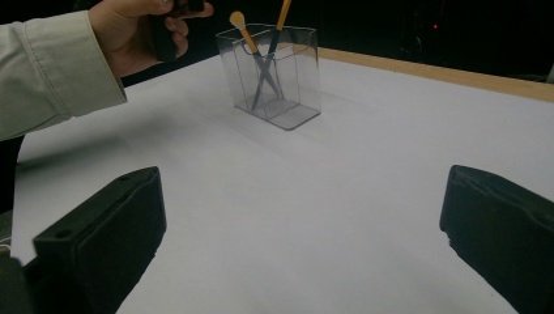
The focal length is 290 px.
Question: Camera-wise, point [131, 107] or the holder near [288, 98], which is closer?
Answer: holder near [288, 98]

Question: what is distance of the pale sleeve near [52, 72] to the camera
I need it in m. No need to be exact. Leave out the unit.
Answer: 0.30

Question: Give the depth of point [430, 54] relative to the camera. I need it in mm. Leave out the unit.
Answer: 1772

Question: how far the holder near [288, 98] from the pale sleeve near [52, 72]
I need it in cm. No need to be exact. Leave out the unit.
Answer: 26

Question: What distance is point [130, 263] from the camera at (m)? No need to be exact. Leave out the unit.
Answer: 0.07

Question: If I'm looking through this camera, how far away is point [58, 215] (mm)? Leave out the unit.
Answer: 274

